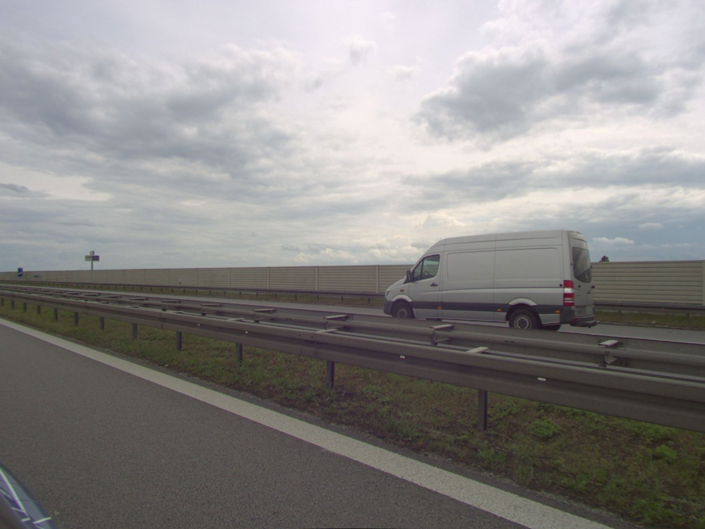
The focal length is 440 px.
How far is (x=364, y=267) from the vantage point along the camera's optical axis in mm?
26088

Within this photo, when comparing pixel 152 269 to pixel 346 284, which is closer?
pixel 346 284

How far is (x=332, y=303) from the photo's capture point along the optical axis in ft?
83.1

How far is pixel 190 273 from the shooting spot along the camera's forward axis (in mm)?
39120

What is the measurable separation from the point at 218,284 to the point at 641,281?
32008 millimetres

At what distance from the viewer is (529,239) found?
10.8m

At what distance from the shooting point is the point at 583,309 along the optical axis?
32.1ft

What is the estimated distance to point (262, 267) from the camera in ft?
107

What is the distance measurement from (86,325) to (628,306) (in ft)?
43.7

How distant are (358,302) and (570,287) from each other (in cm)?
1552

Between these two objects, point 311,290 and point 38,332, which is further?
point 311,290

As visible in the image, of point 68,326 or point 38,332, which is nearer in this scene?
point 38,332

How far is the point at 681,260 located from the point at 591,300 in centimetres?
182

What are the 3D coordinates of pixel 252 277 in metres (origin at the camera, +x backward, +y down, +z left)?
(-33.19, 0.91, 7.56)

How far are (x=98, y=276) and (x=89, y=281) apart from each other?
3314 millimetres

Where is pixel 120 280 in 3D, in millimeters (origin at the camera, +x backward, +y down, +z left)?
(-48773, 1736, 25703)

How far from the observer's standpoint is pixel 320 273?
93.5 ft

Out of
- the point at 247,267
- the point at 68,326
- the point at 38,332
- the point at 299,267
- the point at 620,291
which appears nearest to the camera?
the point at 620,291

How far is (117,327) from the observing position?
37.2 ft

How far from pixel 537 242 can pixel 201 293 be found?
1176 inches

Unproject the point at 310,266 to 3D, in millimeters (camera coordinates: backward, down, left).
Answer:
(-29035, 163, 2756)

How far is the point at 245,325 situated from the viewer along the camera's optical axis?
1218 cm

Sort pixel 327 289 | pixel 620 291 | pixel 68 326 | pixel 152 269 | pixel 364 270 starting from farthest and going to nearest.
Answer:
pixel 152 269 → pixel 327 289 → pixel 364 270 → pixel 68 326 → pixel 620 291
